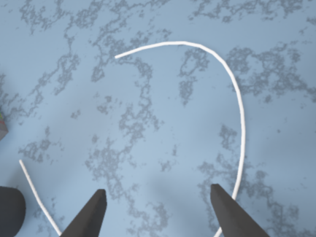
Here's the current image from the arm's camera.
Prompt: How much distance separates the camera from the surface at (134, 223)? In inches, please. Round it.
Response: 9

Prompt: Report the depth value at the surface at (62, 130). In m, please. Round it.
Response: 0.28

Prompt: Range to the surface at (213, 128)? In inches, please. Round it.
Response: 9

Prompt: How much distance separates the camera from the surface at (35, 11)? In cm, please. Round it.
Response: 38

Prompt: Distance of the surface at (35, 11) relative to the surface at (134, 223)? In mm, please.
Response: 374

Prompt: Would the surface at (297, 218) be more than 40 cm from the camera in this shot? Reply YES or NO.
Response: NO

